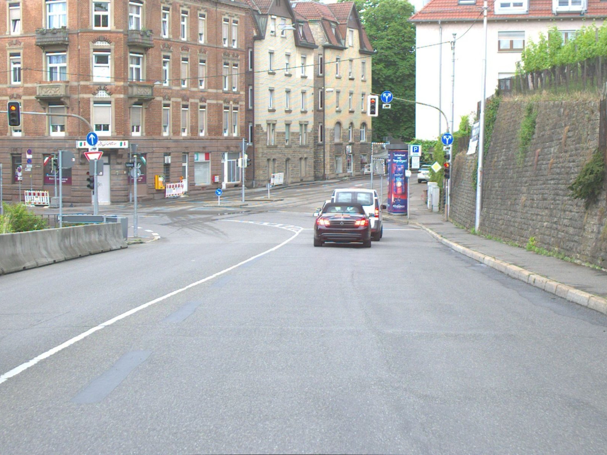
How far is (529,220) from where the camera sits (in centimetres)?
3793

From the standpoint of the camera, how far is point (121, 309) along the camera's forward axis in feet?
55.7

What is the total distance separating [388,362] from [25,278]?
13467 mm

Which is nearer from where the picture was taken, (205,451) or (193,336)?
(205,451)

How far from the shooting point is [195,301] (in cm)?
1818

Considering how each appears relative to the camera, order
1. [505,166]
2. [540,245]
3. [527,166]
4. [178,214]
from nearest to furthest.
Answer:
[540,245] < [527,166] < [505,166] < [178,214]

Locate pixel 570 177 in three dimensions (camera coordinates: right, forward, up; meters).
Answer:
(6.48, 31.64, 1.20)

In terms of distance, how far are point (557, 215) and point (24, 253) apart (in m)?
13.3

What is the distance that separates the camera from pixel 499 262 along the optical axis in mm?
30728

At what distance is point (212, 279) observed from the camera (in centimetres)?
2269

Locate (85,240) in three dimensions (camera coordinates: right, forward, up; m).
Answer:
(-5.74, 34.09, -0.35)

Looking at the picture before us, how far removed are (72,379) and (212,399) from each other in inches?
60.1

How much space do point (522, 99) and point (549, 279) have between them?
25.1 metres

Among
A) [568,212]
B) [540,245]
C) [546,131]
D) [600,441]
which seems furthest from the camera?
[546,131]

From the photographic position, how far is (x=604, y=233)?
85.1 ft

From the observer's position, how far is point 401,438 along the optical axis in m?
8.45

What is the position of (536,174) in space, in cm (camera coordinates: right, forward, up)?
(684, 3826, 155)

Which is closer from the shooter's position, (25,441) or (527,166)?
(25,441)

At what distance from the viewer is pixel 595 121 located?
29.5 metres

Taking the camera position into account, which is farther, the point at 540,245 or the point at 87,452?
the point at 540,245

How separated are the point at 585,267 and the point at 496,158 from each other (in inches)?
1104

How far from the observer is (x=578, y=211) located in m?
29.6

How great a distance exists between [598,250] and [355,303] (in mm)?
9527
